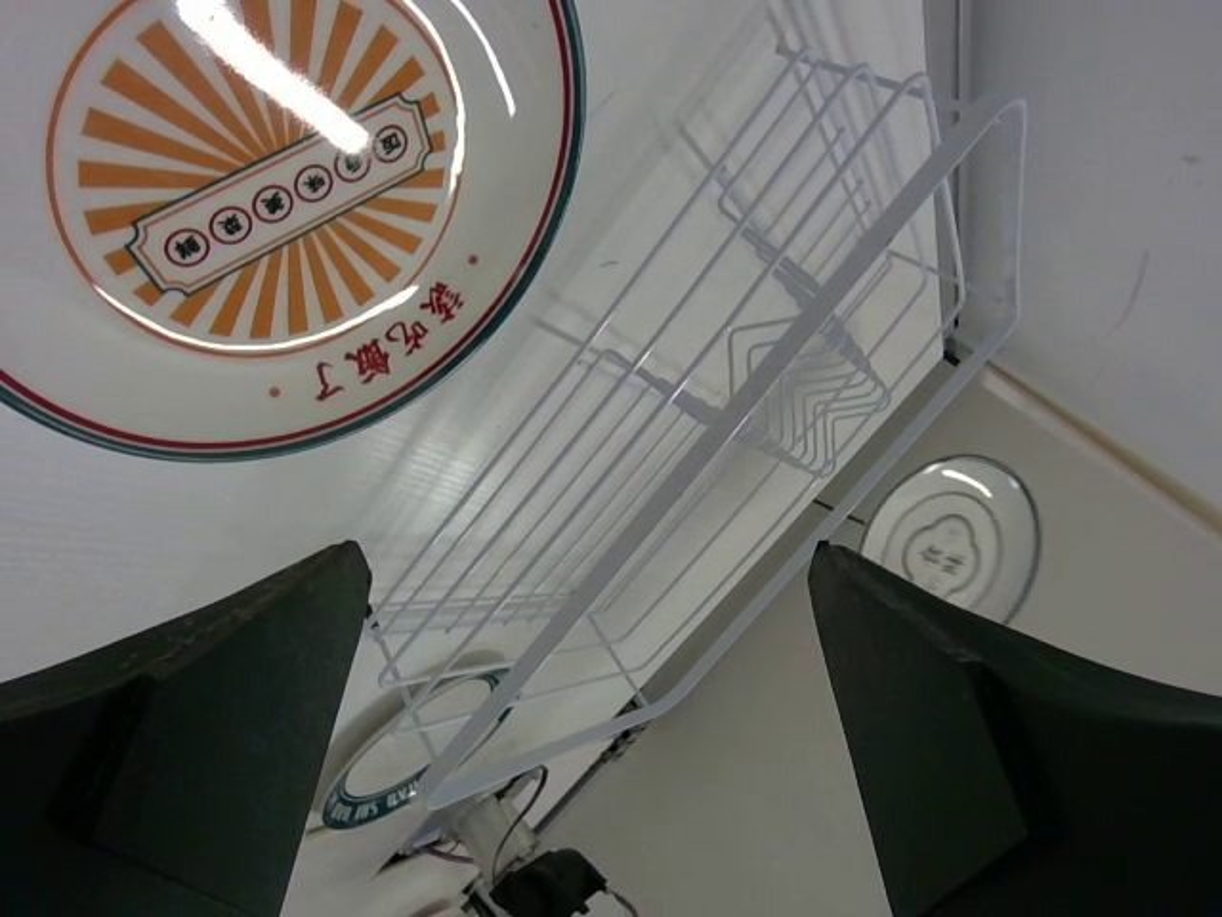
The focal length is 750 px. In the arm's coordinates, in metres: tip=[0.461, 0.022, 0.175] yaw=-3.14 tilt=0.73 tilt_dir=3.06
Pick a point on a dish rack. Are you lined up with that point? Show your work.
Dish rack: pixel (520, 564)
Spot straight below the gripper: (231, 203)
Offset right in the image ≈ 0.074 m
Offset up in the image ≈ -0.329 m
Image right, in the arm's axes = (cos(yaw), sin(yaw)) = (cos(-3.14), sin(-3.14)) = (-1.000, -0.002)
Image up, in the arm's axes = (-sin(yaw), cos(yaw)) = (0.002, -1.000)
Move = offset right · image right + offset up · image up = 0.074 · (-1.000, -0.002) + (-0.329) · (0.002, -1.000) = (-0.075, 0.329) m
New position = tip + move = (0.461, 0.022) + (-0.075, 0.329) = (0.386, 0.351) m
Length of the move = √((-0.075)² + 0.329²) = 0.337 m
Lined up (within 0.02 m)? 0.337 ≥ 0.02, so no
